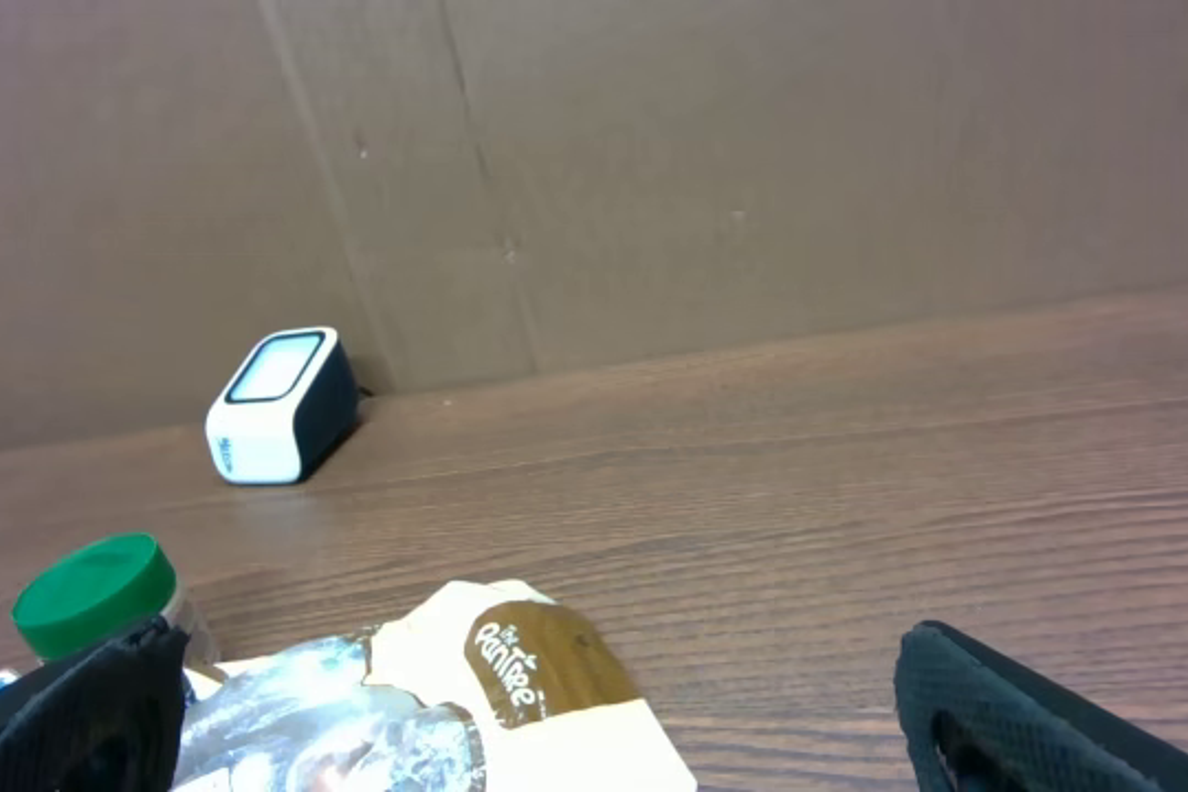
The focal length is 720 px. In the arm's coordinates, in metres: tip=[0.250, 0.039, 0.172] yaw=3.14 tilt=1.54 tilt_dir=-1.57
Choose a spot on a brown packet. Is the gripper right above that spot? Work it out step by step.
Brown packet: pixel (491, 650)
Spot straight below the gripper: below the image
Gap right in the image ≈ -0.064 m
Gap up in the image ≈ 0.158 m
Image right, in the arm's axes = (cos(yaw), sin(yaw)) = (cos(3.14), sin(3.14)) = (-1.000, 0.002)
Image up, in the arm's axes = (-sin(yaw), cos(yaw)) = (-0.002, -1.000)
Move = gap right × image right + gap up × image up = -0.064 × (-1.000, 0.002) + 0.158 × (-0.002, -1.000) = (0.064, -0.158) m
Target = tip + move = (0.250, 0.039) + (0.064, -0.158) = (0.314, -0.119) m
Length of the move = √(0.064² + (-0.158)²) = 0.170 m
Lined up (within 0.02 m)? 0.170 ≥ 0.02, so no
